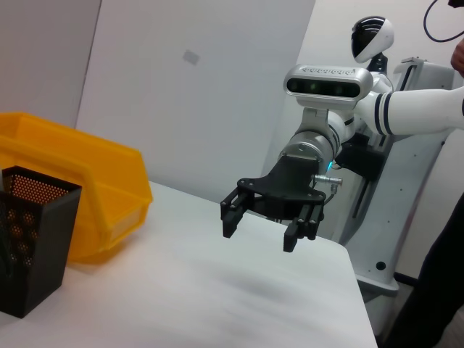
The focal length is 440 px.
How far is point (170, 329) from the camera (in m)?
0.44
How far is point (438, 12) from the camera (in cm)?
256.0
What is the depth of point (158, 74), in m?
0.88
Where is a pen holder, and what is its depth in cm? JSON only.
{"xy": [30, 268], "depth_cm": 37.9}
